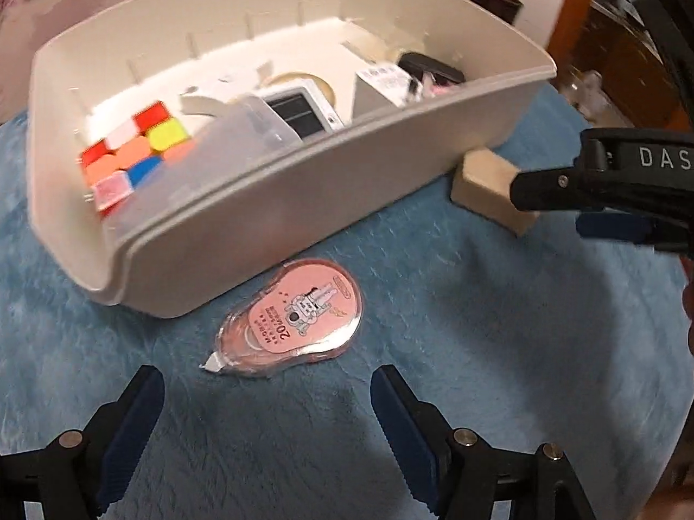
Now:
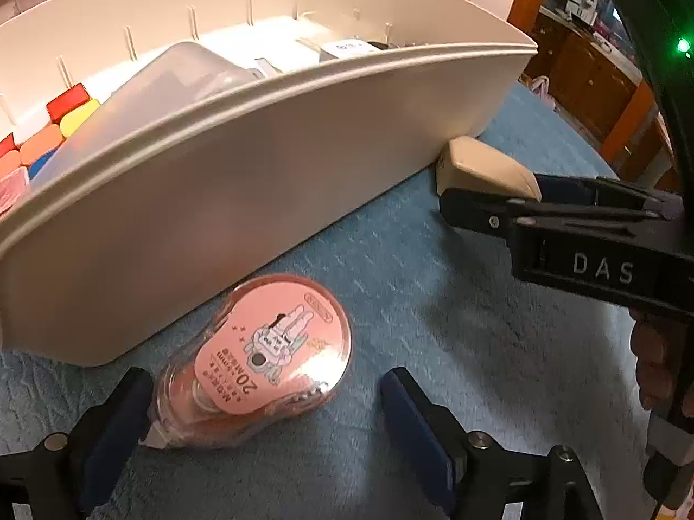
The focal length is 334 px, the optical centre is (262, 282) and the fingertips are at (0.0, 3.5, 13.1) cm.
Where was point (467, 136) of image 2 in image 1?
[485, 149]
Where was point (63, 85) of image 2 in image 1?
[133, 83]
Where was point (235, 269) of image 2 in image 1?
[283, 251]
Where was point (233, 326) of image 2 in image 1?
[279, 291]
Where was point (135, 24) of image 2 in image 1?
[196, 28]
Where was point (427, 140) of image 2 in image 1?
[444, 155]
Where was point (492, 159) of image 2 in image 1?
[502, 174]
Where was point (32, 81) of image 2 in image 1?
[103, 79]
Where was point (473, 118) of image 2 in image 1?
[492, 134]
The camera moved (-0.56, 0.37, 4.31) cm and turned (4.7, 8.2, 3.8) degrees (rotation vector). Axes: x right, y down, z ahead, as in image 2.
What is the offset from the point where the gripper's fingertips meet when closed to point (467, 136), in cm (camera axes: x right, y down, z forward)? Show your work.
Match in image 1: (485, 149)
Lens distortion: significant, but it mostly cancels in the depth
Without the rotation = (485, 149) rotated by (-4.7, -8.2, -3.8) degrees = (409, 177)
Disparity in x = 409 - 467 = -58 px
Pixels from centre = 409 - 262 = 147 px
Depth = (focal length * move right - pixels from centre * move ahead) / disparity = (334 * (-0.56) - 147 * 4.31) / (-58) = (-187.04 - 633.57) / (-58) = -820.61 / (-58) = 14.1 cm
Right of the camera: about 10.9 cm
Down from the camera: about -7.7 cm
Offset = (right, down, depth) - fingertips = (10.9, -7.7, 14.1) - (0.0, 3.5, 13.1) = (10.9, -11.2, 1.0) cm
If I closed now, would that point be between the fingertips? no
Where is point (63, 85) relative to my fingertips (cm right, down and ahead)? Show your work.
Match in image 1: (133, 83)
Lens distortion: too large to triangulate
Depth by eye: about 19.2 cm
Right of the camera: about -15.5 cm
Down from the camera: about -15.4 cm
Offset = (right, down, depth) - fingertips = (-15.5, -15.4, 19.2) - (0.0, 3.5, 13.1) = (-15.5, -18.9, 6.1) cm
If I closed now, would that point be between the fingertips? no
